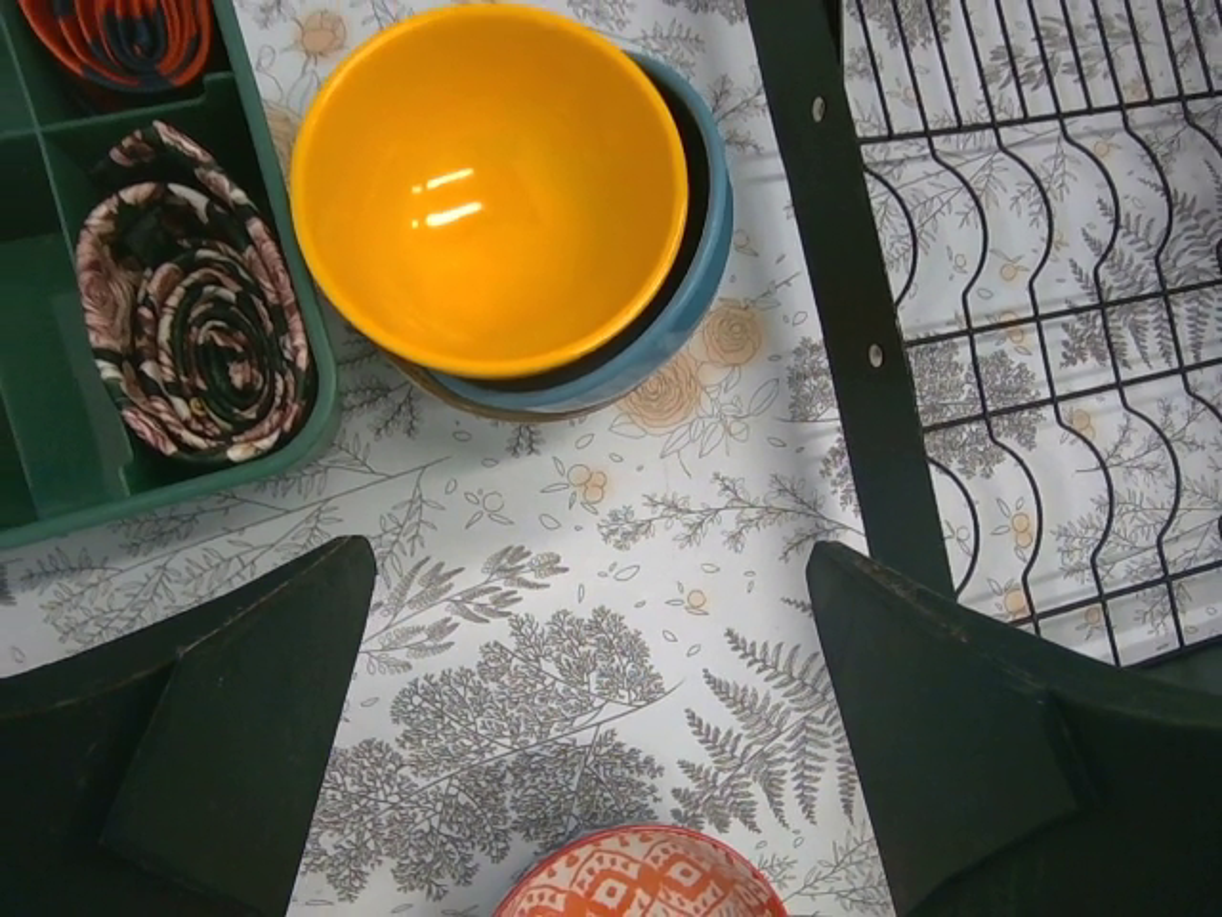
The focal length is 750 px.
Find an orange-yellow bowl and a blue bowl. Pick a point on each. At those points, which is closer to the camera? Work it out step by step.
Orange-yellow bowl: pixel (489, 176), depth ≈ 23.6 cm
Blue bowl: pixel (617, 367), depth ≈ 20.7 cm
Compare the depths: 20.7 < 23.6
Answer: blue bowl
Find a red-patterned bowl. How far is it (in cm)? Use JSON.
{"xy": [655, 870], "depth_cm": 29.2}
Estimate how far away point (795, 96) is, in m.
0.287
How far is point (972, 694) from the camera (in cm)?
8.6
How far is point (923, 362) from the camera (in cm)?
34.4
